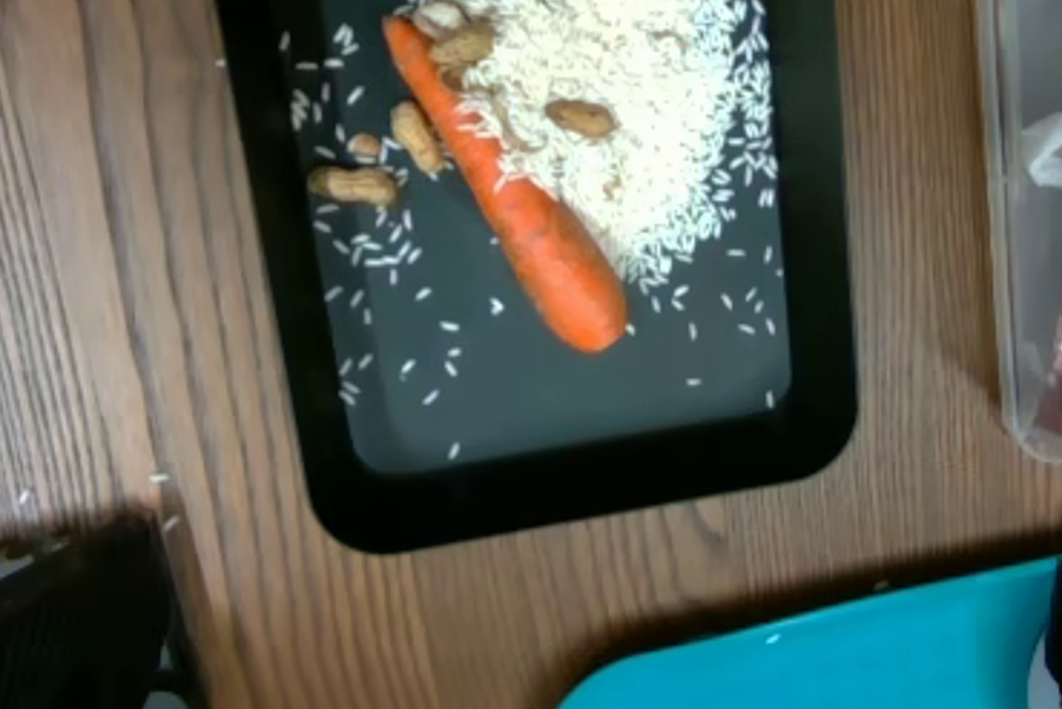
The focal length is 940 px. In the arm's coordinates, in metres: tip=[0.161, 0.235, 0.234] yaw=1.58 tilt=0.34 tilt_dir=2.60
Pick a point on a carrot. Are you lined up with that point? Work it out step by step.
Carrot: pixel (566, 276)
Going straight down, the gripper lands at: (485, 233)
Error right in the picture ≈ 0.026 m
Error up in the picture ≈ -0.012 m
Picture right, in the arm's axes = (cos(yaw), sin(yaw)) = (cos(1.58), sin(1.58)) = (-0.009, 1.000)
Picture up, in the arm's axes = (-sin(yaw), cos(yaw)) = (-1.000, -0.009)
Move = error right · picture right + error up · picture up = 0.026 · (-0.009, 1.000) + (-0.012) · (-1.000, -0.009) = (0.012, 0.026) m
New position = tip + move = (0.161, 0.235) + (0.012, 0.026) = (0.173, 0.261) m
Distance to move = √(0.012² + 0.026²) = 0.029 m
Lined up (within 0.02 m)? 0.029 ≥ 0.02, so no
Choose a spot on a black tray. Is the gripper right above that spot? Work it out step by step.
Black tray: pixel (713, 411)
Going straight down, the gripper lands at: (485, 233)
Error right in the picture ≈ 0.085 m
Error up in the picture ≈ -0.072 m
Picture right, in the arm's axes = (cos(yaw), sin(yaw)) = (cos(1.58), sin(1.58)) = (-0.009, 1.000)
Picture up, in the arm's axes = (-sin(yaw), cos(yaw)) = (-1.000, -0.009)
Move = error right · picture right + error up · picture up = 0.085 · (-0.009, 1.000) + (-0.072) · (-1.000, -0.009) = (0.071, 0.086) m
New position = tip + move = (0.161, 0.235) + (0.071, 0.086) = (0.232, 0.321) m
Distance to move = √(0.071² + 0.086²) = 0.112 m
Lined up (within 0.02 m)? 0.112 ≥ 0.02, so no
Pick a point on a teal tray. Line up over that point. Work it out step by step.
Teal tray: pixel (885, 675)
Going straight down, the gripper lands at: (485, 233)
Error right in the picture ≈ 0.164 m
Error up in the picture ≈ -0.193 m
Picture right, in the arm's axes = (cos(yaw), sin(yaw)) = (cos(1.58), sin(1.58)) = (-0.009, 1.000)
Picture up, in the arm's axes = (-sin(yaw), cos(yaw)) = (-1.000, -0.009)
Move = error right · picture right + error up · picture up = 0.164 · (-0.009, 1.000) + (-0.193) · (-1.000, -0.009) = (0.192, 0.166) m
New position = tip + move = (0.161, 0.235) + (0.192, 0.166) = (0.353, 0.401) m
Distance to move = √(0.192² + 0.166²) = 0.254 m
Already lined up (within 0.02 m)? 0.254 ≥ 0.02, so no
